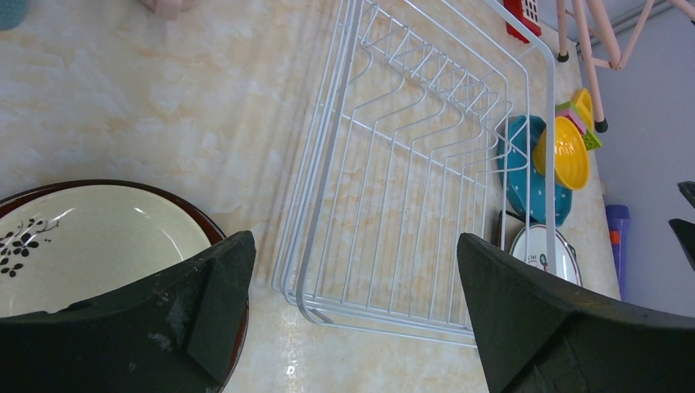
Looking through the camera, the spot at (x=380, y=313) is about 390 millimetres away.
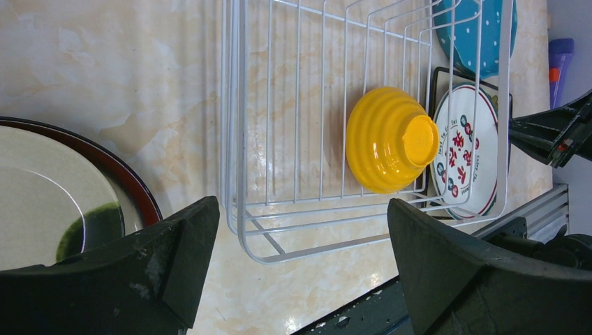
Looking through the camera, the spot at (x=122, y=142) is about 245 millimetres away.
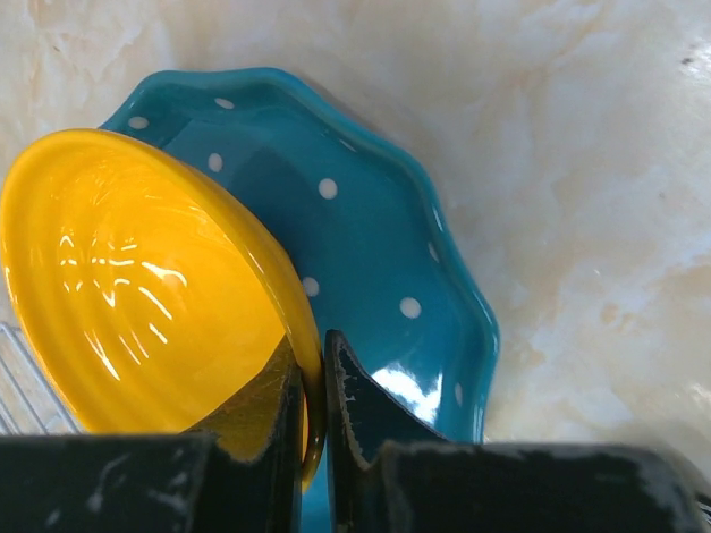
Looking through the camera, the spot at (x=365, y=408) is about 86 millimetres away.
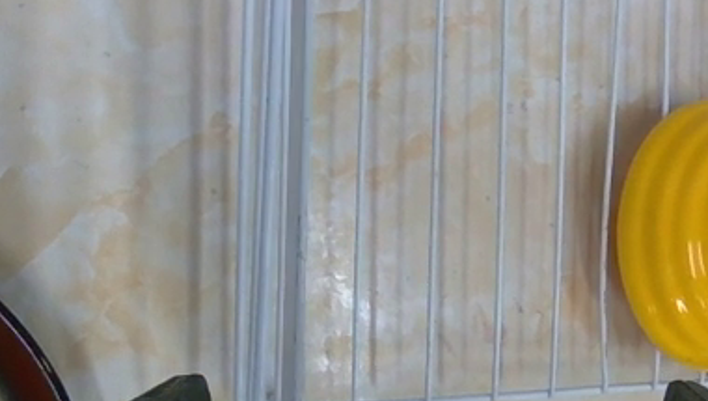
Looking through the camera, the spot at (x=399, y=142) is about 330 millimetres away.
